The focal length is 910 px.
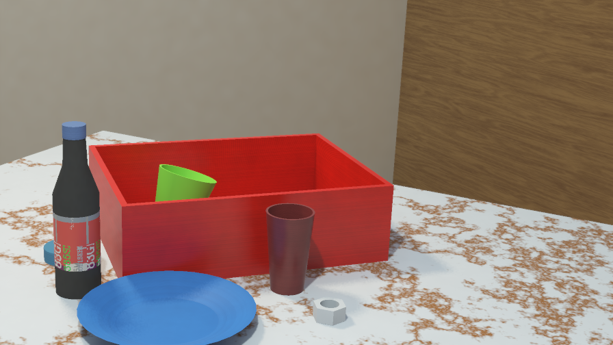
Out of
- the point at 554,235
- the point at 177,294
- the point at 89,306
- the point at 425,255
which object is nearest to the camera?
the point at 89,306

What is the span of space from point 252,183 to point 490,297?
1.620 ft

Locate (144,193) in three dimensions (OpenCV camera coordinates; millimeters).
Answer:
(-271, 35, 1519)

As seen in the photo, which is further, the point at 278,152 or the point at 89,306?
the point at 278,152

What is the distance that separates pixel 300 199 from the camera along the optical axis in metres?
1.297

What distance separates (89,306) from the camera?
114.7 centimetres

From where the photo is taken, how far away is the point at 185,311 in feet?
3.861

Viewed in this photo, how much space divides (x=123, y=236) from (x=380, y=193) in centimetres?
37.8

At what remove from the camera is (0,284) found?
1.238m

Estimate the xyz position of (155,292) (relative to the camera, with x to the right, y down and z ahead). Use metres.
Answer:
(-0.201, 0.160, 1.217)

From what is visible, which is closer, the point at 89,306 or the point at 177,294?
the point at 89,306

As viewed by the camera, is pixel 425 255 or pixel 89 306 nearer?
pixel 89 306

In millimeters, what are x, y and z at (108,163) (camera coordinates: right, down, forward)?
(-322, -15, 1482)

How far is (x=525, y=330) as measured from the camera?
118.0cm

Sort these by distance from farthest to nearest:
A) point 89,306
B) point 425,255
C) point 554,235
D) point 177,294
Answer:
point 554,235 > point 425,255 > point 177,294 > point 89,306

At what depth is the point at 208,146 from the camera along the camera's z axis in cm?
153.5

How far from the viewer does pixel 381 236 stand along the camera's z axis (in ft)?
4.478

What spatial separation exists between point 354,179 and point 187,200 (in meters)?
0.324

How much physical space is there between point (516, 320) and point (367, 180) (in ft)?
1.082

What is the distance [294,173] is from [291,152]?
39mm

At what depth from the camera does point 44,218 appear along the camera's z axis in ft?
4.869

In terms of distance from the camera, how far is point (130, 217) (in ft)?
3.980

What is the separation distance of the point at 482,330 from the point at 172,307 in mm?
402
